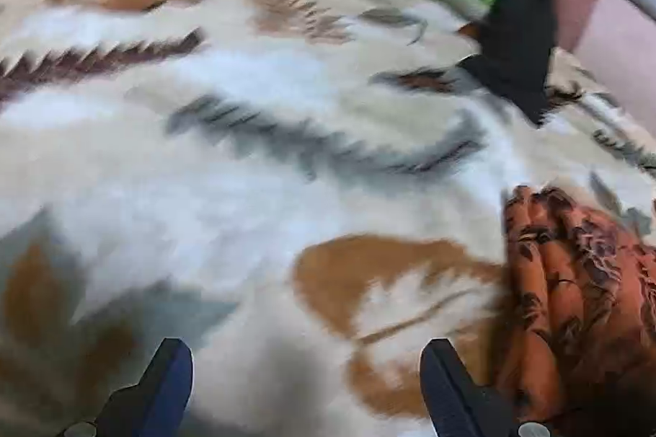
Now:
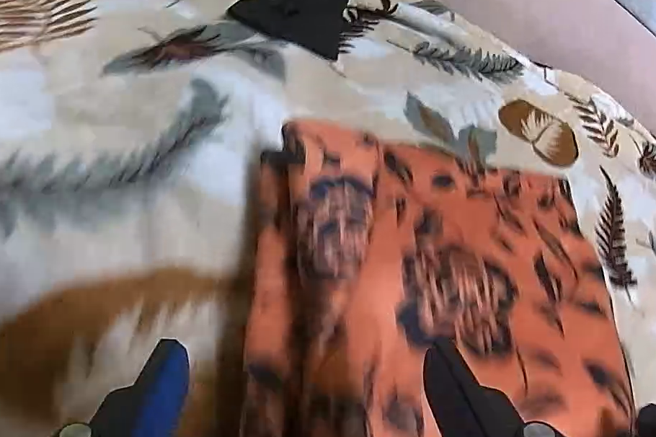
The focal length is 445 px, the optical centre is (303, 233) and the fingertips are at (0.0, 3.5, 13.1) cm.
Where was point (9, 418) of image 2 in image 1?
[312, 324]
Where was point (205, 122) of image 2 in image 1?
[469, 145]
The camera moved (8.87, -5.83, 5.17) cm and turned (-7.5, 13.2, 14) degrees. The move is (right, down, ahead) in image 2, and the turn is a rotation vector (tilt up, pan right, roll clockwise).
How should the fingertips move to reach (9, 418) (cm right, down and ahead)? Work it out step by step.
Match in image 1: (312, 324)
Lens distortion: too large to triangulate
Estimated depth ≈ 14.4 cm
Right of the camera ≈ -12.3 cm
Down from the camera ≈ 7.8 cm
Offset = (right, down, depth) - fingertips = (-12.3, 7.8, 14.4) - (0.0, 3.5, 13.1) = (-12.3, 4.3, 1.3) cm
Between the fingers? no
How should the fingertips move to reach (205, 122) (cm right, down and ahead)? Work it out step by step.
Match in image 1: (469, 145)
Lens distortion: too large to triangulate
Estimated depth ≈ 26.2 cm
Right of the camera ≈ -6.0 cm
Down from the camera ≈ -6.8 cm
Offset = (right, down, depth) - fingertips = (-6.0, -6.8, 26.2) - (0.0, 3.5, 13.1) = (-6.0, -10.3, 13.1) cm
Between the fingers? no
